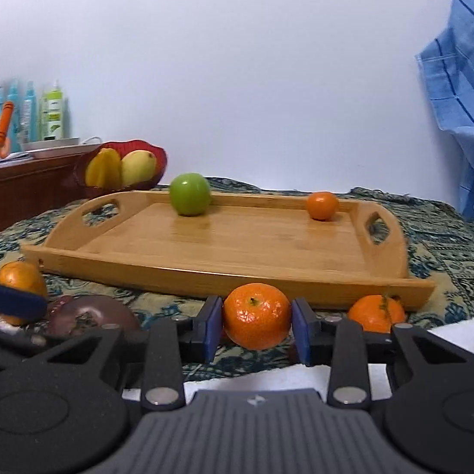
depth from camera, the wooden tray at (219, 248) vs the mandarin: farther
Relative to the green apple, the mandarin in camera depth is closer.
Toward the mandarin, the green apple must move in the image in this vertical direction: down.
